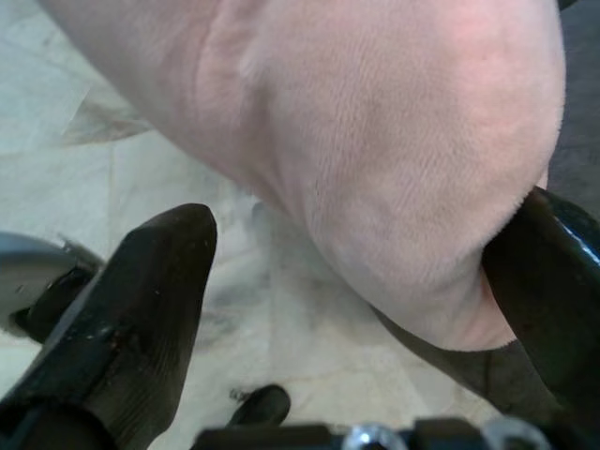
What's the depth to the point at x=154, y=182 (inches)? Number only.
31.4
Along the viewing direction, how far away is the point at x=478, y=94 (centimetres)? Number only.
6.5
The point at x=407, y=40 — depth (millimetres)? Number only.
64
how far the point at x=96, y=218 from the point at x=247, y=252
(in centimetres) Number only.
35.1
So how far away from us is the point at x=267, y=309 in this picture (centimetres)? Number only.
66.7
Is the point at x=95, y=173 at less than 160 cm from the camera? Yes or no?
yes
